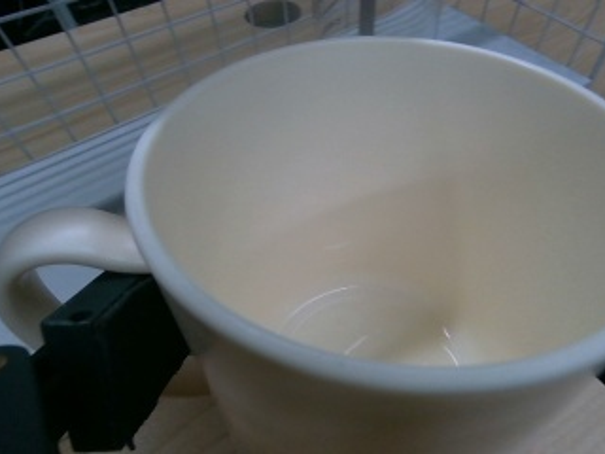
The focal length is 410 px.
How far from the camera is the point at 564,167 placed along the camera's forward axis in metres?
0.084

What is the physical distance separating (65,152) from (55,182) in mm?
24

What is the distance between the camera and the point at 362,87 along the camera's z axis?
0.102 metres

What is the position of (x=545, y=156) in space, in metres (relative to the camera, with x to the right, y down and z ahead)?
(0.054, -0.016, 0.088)

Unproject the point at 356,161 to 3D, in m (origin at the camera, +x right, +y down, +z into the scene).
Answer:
(0.016, -0.019, 0.117)

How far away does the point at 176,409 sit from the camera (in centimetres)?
17.1

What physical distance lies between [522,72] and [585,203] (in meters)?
0.031

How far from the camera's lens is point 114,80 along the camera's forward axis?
30.7 cm

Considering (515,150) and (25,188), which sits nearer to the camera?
(515,150)

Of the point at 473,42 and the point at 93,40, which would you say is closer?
the point at 473,42

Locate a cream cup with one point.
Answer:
(424, 246)

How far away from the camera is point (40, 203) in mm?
223

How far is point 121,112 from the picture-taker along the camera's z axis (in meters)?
0.286

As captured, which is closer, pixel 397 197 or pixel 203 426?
pixel 397 197

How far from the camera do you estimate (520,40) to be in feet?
1.027

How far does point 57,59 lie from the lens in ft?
1.080

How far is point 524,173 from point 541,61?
233 millimetres
